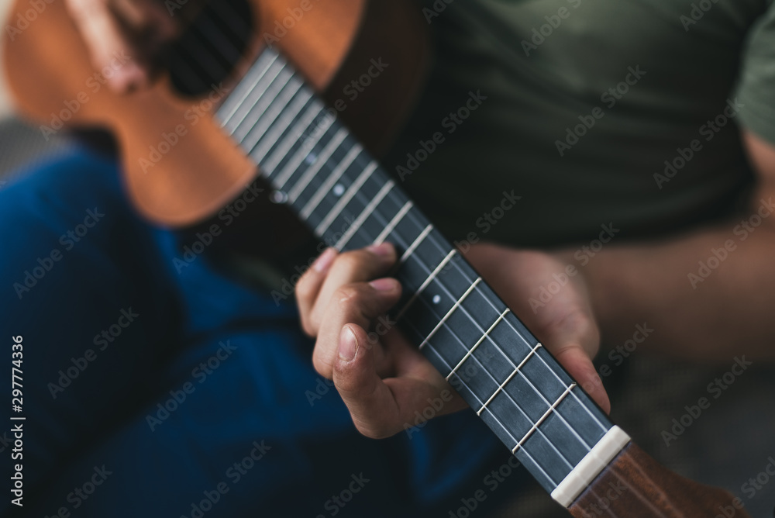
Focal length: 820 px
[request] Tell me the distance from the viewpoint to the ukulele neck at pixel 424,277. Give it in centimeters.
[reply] About 37.6 cm
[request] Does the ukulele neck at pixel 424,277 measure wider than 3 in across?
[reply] Nope
